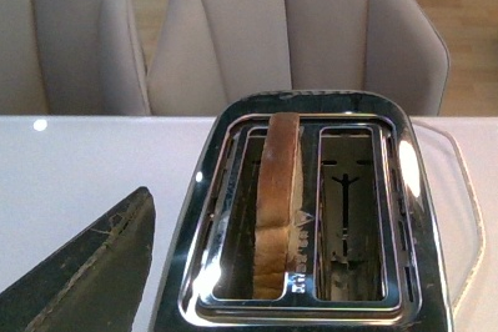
<question>left or right to line up w/ the bread?</question>
<answer>left</answer>
<question>how far sideways is the toaster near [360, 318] from the tool tip</question>
<answer>0.013 m to the right</answer>
<question>Question for the scene: gripper goes 0.2 m ahead in its facing direction — is the toaster still beyond it?</question>
<answer>no</answer>
<question>how much further forward from the fingertips to the bread</question>
<answer>0.130 m</answer>
